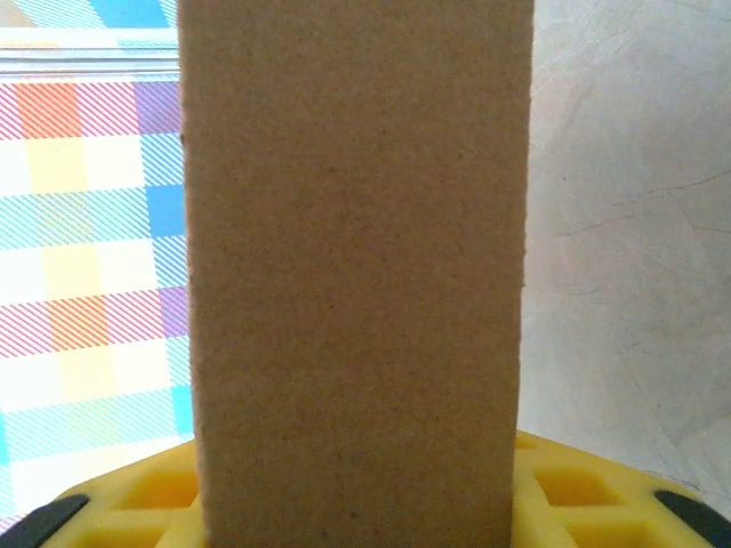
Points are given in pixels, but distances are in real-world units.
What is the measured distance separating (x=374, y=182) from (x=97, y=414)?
2.823ft

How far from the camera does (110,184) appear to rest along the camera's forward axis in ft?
2.439

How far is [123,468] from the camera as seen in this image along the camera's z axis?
7.1 cm

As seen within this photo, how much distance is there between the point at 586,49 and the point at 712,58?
6.4cm

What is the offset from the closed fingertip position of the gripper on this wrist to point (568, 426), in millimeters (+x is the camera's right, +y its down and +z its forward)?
(115, 49, 157)

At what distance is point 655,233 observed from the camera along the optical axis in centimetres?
18.1

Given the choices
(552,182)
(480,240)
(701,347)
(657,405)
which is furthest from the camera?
(552,182)

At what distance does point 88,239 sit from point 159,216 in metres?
0.118

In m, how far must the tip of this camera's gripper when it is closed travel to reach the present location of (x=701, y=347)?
0.146

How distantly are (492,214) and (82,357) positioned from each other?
33.39 inches

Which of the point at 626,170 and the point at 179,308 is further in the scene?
the point at 179,308

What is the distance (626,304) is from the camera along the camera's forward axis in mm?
199

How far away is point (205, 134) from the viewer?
0.171ft

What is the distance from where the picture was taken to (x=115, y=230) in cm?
74.7

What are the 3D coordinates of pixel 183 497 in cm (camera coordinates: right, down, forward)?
(-2.9, 3.6, 7.2)

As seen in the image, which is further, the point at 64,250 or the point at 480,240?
the point at 64,250

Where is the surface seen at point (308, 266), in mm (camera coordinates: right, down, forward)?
(-6, -1, 54)

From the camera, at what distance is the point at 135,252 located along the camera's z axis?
75.5 cm

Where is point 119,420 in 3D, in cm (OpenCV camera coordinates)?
(-41.0, 24.7, 75.8)

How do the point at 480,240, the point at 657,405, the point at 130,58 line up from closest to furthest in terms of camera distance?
the point at 480,240
the point at 657,405
the point at 130,58

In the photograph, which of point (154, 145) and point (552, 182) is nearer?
point (552, 182)

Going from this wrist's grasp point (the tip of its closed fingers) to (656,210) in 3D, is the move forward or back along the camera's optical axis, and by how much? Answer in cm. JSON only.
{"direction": "forward", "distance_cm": 8.6}

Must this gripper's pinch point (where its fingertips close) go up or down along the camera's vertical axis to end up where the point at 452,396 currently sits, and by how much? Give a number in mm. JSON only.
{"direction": "up", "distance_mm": 20}

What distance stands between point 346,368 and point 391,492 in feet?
0.057

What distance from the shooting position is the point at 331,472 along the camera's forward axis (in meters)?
0.056

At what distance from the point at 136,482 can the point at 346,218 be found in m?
0.052

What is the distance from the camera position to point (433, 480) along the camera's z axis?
0.188 feet
